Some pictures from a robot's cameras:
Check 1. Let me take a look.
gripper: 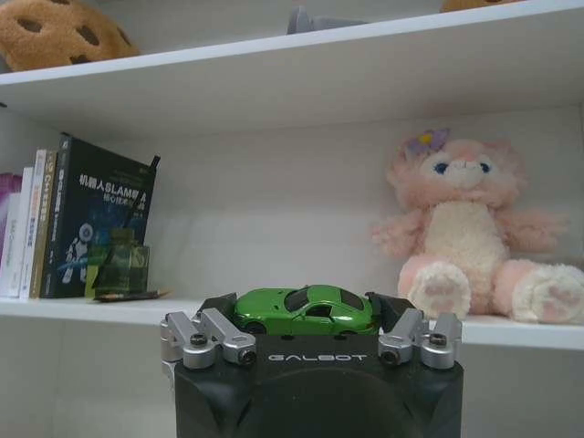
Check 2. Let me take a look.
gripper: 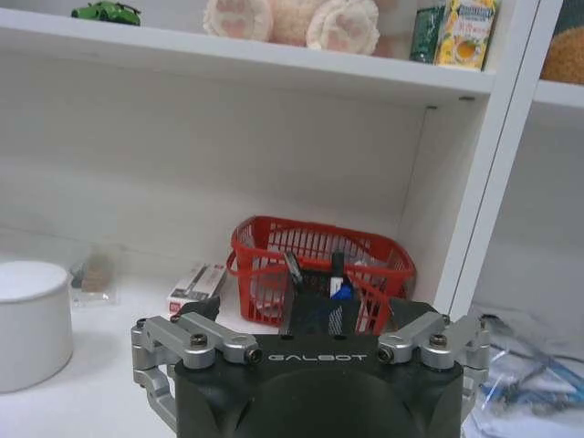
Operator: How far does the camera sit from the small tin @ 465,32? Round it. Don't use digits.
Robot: thirty-four centimetres
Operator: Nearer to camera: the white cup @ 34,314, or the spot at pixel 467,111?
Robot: the white cup @ 34,314
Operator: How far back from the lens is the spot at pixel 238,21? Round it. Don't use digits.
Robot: thirty-six centimetres
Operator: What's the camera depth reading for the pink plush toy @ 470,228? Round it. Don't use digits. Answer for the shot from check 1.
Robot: forty-five centimetres
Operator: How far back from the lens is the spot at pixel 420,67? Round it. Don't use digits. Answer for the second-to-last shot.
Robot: forty-seven centimetres
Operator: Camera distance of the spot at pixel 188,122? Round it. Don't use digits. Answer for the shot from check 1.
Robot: sixty-six centimetres
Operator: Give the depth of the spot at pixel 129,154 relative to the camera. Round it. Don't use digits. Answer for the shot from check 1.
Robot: seventy-six centimetres
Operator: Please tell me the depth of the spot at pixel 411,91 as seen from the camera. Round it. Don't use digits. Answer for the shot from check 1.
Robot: fifty-four centimetres
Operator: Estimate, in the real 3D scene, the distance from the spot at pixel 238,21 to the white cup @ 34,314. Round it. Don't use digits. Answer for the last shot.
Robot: thirty-four centimetres
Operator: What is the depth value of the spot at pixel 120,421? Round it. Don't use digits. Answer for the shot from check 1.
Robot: sixty-seven centimetres
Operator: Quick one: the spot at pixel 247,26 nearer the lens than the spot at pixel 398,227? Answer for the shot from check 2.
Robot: yes
